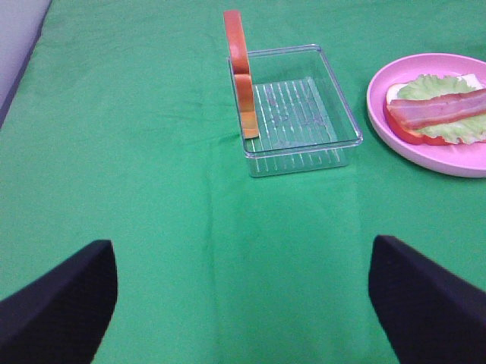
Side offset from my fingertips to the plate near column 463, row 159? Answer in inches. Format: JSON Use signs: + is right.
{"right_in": 10.4}
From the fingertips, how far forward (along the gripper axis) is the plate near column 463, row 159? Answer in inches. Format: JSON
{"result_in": 12.2}
